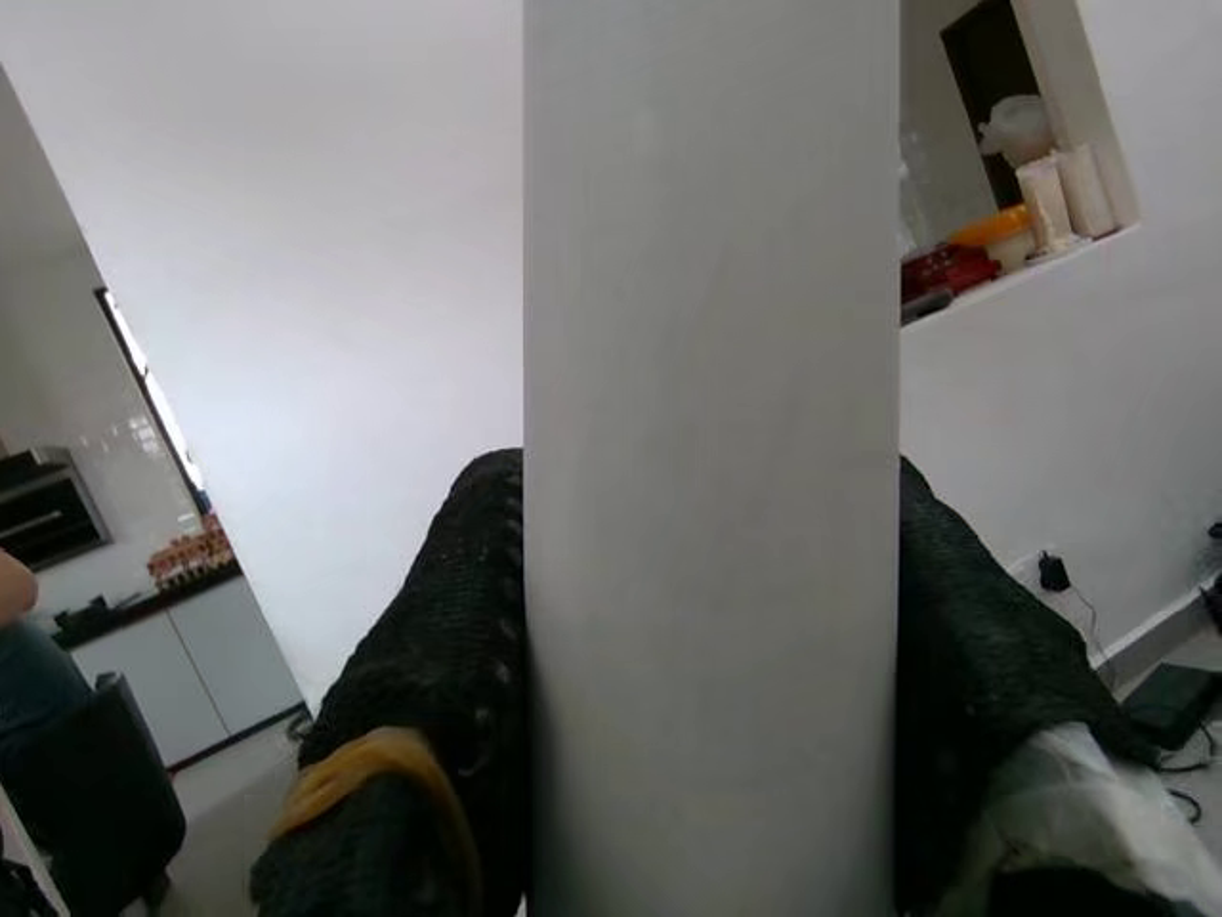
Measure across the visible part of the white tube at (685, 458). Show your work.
Physical span ≈ 3.0 cm
Edge pixels: (526, 458), (896, 458)
Span in pixels = 896 − 526 = 370 px
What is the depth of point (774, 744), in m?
0.058
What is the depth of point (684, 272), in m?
0.056
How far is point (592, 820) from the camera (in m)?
0.062
